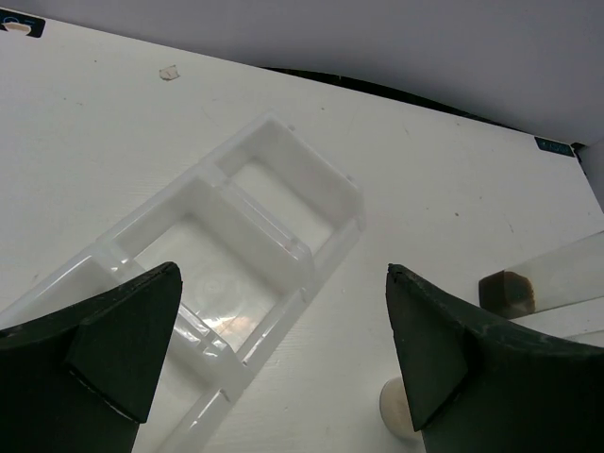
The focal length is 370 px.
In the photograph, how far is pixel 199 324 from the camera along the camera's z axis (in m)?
0.302

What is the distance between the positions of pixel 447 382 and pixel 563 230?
2.372ft

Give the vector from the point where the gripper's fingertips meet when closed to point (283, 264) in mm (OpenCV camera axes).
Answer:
(-6, 18, 224)

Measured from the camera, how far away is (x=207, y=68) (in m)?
0.524

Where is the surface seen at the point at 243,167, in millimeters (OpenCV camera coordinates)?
(-65, -79, 472)

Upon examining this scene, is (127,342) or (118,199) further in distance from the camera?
(118,199)

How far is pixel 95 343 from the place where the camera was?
0.087 metres

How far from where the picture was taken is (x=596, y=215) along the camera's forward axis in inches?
28.20

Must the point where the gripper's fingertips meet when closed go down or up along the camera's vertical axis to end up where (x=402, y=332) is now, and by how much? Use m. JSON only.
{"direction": "down", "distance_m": 0.018}

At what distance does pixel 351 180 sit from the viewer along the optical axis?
1.395 ft

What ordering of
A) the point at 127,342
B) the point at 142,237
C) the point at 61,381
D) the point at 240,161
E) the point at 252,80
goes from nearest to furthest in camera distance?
the point at 61,381, the point at 127,342, the point at 142,237, the point at 240,161, the point at 252,80

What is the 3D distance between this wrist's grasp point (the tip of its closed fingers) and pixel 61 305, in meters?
0.244

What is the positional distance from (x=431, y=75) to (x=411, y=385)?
2.157 feet

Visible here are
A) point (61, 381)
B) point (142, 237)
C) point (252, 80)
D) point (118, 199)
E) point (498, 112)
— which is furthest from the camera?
point (498, 112)

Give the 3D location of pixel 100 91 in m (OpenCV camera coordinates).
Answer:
(-0.238, -0.170, 0.450)

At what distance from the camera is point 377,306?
0.457m

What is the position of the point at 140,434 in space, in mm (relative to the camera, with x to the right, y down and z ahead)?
(-134, 177, 317)

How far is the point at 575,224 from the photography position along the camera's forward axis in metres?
0.678

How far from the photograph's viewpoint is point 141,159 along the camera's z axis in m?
0.430

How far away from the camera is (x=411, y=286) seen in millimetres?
117

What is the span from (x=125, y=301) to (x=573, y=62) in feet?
2.662

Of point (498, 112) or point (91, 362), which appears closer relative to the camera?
point (91, 362)

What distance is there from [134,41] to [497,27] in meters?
0.543

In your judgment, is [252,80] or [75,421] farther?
[252,80]

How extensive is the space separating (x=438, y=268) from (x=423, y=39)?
14.37 inches

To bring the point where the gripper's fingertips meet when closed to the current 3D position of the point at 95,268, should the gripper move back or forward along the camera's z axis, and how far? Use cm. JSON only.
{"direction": "forward", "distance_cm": 14.7}
